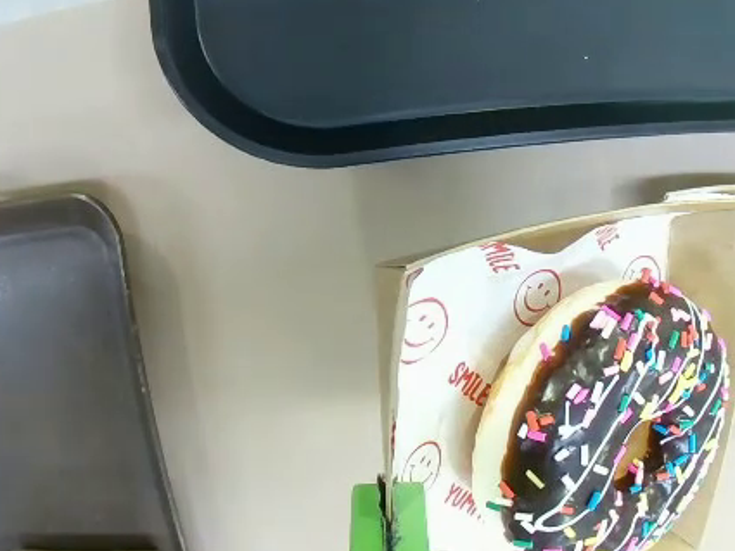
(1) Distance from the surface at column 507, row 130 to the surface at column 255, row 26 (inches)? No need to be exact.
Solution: Approx. 5 in
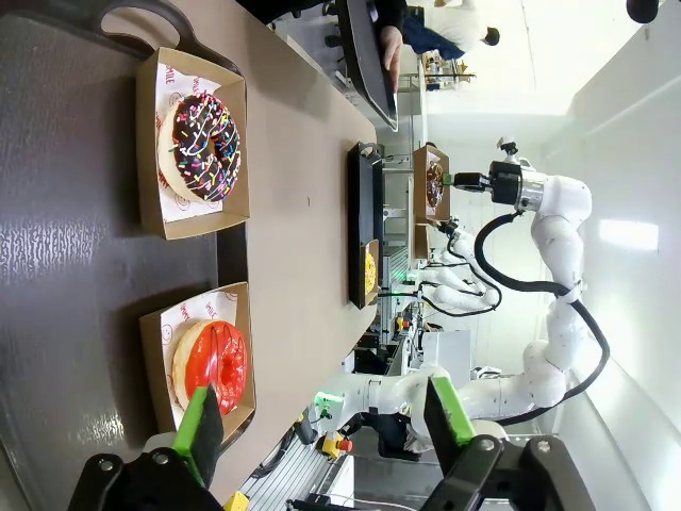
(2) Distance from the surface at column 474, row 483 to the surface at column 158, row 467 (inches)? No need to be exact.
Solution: Approx. 3 in
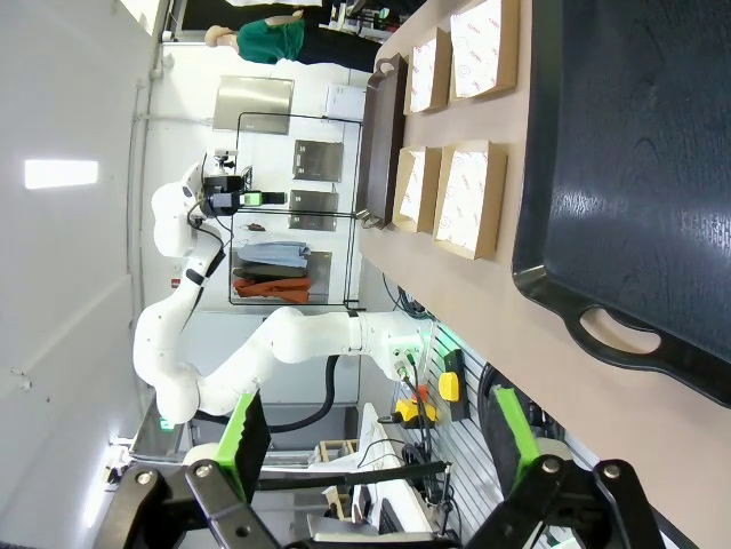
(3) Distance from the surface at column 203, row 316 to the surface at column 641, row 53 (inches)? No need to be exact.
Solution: Approx. 172 in
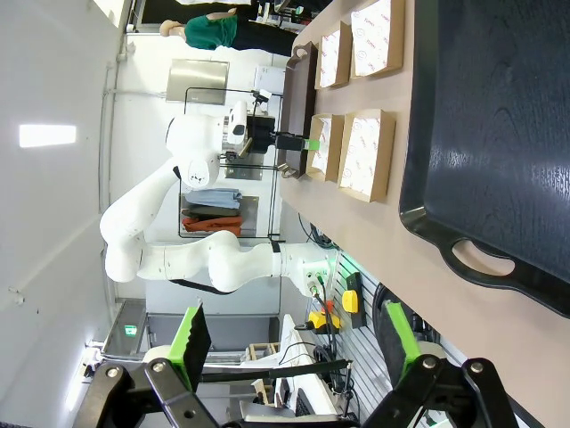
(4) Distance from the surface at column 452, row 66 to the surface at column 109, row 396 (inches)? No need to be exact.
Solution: Approx. 16 in
